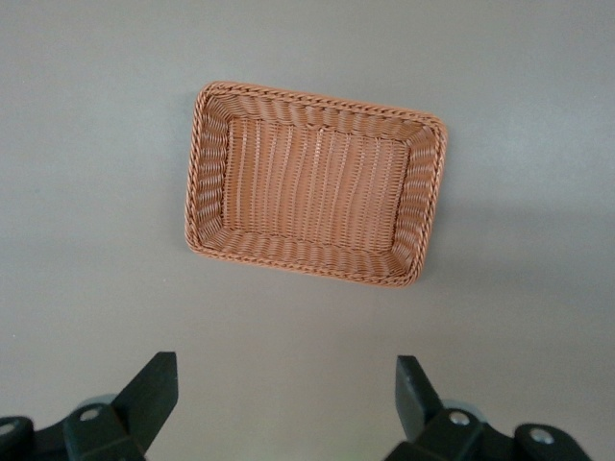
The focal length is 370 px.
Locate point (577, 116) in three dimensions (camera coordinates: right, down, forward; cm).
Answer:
(38.9, -17.2, 53.9)

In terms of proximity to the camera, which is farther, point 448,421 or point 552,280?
point 552,280

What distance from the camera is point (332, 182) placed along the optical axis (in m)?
0.57

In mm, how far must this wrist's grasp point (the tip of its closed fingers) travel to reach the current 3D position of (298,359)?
485

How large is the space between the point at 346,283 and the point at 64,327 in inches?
19.18

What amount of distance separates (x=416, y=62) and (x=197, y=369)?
60.1cm

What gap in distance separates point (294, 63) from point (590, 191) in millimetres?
483

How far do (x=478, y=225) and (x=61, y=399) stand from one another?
0.77 m

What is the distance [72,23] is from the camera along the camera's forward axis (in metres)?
0.54

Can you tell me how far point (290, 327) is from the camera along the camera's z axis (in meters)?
0.62

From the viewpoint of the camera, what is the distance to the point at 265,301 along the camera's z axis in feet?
2.00

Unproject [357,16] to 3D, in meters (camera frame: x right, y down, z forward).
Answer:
(0.067, -0.310, 0.526)

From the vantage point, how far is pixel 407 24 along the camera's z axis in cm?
52.6

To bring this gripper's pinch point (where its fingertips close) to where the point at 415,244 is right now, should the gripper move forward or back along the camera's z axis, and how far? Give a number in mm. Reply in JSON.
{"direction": "forward", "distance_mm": 365}

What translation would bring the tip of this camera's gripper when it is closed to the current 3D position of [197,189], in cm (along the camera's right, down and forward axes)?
(-15.1, -12.6, 36.6)

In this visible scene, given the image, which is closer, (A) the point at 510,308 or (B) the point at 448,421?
(B) the point at 448,421

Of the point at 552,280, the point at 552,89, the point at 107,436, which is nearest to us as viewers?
the point at 107,436

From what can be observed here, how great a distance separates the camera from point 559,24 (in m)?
0.52

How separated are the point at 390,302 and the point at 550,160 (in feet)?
1.05

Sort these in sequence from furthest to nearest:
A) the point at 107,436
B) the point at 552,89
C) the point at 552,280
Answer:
the point at 552,280 → the point at 552,89 → the point at 107,436

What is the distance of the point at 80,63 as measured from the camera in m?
0.55

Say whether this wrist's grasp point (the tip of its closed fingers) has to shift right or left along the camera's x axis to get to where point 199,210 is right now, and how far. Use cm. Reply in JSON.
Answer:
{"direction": "left", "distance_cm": 15.3}

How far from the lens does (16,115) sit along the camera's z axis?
22.48 inches

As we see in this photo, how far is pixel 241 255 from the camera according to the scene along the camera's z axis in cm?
54.0

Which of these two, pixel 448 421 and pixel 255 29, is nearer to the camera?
pixel 448 421

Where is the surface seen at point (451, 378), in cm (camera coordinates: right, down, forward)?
(23.5, 24.1, 61.9)

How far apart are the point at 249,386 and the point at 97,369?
0.879 feet
